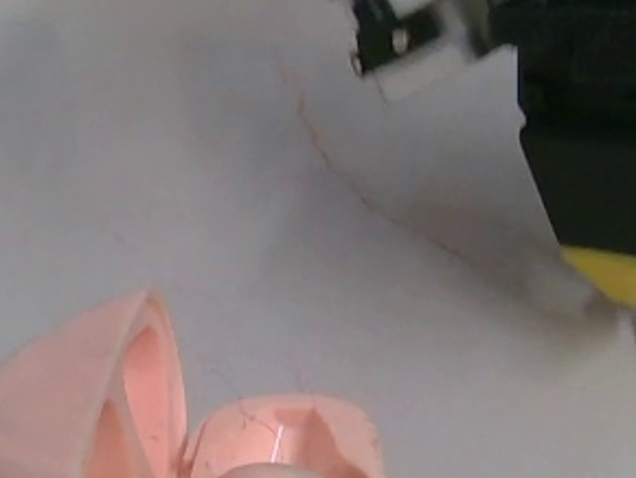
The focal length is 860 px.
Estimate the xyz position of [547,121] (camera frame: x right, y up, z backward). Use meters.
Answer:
(0.063, 0.032, -0.244)

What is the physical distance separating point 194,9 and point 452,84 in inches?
6.01

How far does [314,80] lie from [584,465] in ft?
0.77

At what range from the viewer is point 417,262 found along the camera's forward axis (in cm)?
31.3

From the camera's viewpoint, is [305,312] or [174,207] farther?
[174,207]

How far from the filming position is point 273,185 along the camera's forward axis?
1.145 ft

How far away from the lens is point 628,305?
29.6 centimetres

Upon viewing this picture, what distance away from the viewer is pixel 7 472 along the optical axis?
6.1 cm

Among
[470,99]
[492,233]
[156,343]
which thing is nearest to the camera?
[156,343]

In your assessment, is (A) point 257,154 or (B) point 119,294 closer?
(B) point 119,294

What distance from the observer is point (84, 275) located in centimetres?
30.6

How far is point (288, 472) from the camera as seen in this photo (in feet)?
0.22

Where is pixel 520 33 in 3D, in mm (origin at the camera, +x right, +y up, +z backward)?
(50, 51, -222)

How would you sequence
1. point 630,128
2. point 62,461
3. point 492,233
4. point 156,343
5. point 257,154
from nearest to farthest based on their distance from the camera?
point 62,461 → point 156,343 → point 630,128 → point 492,233 → point 257,154

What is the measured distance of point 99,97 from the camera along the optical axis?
403 mm

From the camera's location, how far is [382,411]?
10.18 inches

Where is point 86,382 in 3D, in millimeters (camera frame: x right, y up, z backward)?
(-19, -12, -70)

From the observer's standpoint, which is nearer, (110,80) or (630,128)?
(630,128)

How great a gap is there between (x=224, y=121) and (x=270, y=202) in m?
0.06

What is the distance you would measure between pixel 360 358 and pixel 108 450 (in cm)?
20.6

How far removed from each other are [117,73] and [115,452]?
1.211 ft

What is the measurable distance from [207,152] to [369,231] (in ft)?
0.28

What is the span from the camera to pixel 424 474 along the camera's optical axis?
0.790 feet
